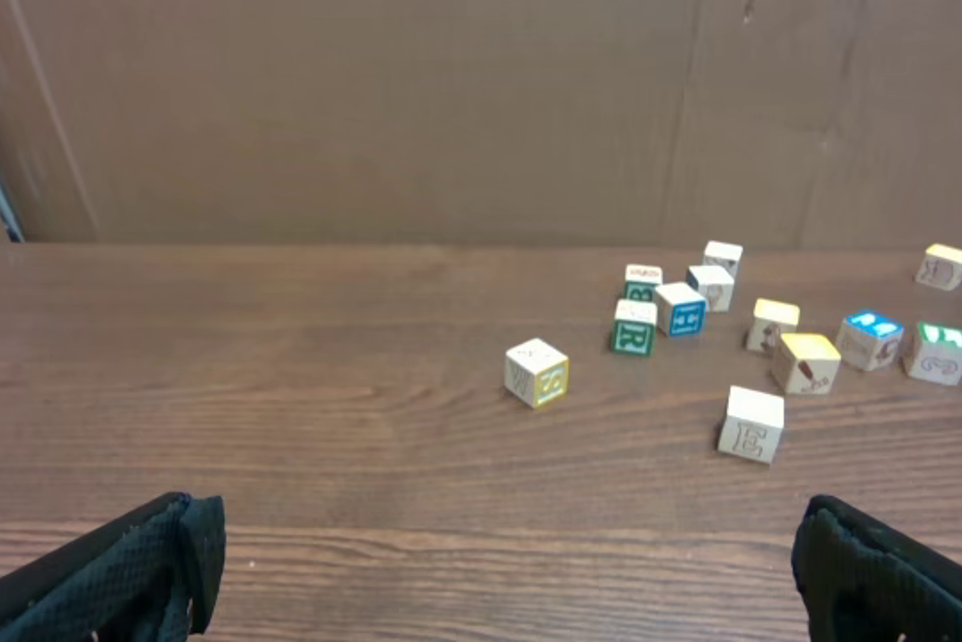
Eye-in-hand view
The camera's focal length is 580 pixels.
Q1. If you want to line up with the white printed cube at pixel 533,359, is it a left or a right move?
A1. Right

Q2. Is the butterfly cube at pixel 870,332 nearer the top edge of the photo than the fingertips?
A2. Yes

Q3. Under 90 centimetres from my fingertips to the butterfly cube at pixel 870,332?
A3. Yes

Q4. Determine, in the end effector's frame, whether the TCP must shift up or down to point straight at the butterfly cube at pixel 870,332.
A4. Down

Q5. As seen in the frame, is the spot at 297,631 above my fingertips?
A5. No

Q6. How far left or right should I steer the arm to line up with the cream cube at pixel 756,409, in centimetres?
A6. Right 15.7 centimetres

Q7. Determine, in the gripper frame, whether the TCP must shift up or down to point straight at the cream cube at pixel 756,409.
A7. Down

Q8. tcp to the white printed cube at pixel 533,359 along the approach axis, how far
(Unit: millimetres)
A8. 263 millimetres

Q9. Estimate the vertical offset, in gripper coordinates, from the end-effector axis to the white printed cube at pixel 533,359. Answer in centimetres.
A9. Down 11.8 centimetres

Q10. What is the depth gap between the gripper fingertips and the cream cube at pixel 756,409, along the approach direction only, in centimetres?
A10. 20.9 centimetres

